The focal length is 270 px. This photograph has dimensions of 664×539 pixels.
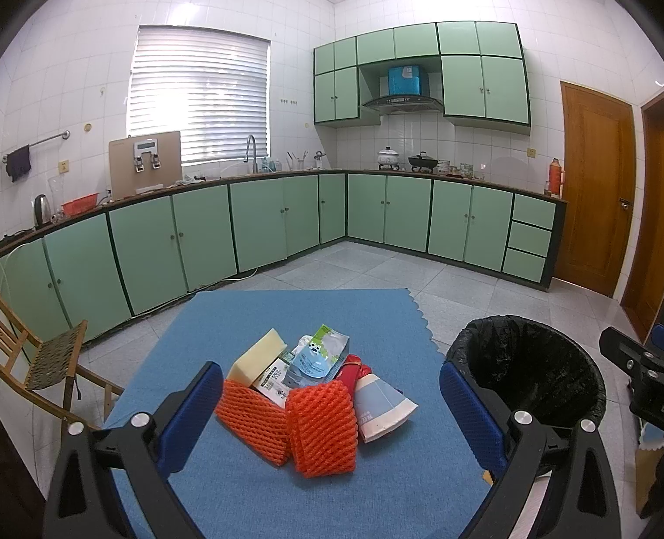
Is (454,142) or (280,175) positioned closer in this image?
(280,175)

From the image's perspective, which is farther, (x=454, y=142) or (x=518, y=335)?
(x=454, y=142)

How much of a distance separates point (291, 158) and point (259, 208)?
1015mm

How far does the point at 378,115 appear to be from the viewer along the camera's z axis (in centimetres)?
258.5

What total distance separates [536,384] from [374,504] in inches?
18.85

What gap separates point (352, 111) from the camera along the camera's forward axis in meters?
2.404

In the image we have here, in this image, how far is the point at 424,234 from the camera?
228.0cm

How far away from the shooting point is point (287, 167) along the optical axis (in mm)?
2612

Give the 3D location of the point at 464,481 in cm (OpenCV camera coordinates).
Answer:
(15.4, 24.0, 20.4)

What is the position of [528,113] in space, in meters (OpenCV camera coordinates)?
(1.525, -1.253, 1.396)

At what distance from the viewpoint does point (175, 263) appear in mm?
1515

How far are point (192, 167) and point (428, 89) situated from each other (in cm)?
235.2

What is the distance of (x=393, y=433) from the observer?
28.8cm

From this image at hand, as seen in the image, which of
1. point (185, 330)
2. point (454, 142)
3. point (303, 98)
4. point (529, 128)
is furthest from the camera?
point (303, 98)

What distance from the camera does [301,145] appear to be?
269.1 cm

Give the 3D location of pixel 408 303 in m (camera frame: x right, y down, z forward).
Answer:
(0.177, 0.079, 0.600)

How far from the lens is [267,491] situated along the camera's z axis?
0.694 ft

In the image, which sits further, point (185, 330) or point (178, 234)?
point (178, 234)

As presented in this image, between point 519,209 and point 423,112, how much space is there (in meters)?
1.431

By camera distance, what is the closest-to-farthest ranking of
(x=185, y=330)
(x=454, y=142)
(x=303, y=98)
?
(x=185, y=330)
(x=454, y=142)
(x=303, y=98)

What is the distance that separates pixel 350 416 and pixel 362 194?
250.9cm

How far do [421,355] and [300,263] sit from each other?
6.201 feet

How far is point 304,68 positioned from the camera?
93.91 inches
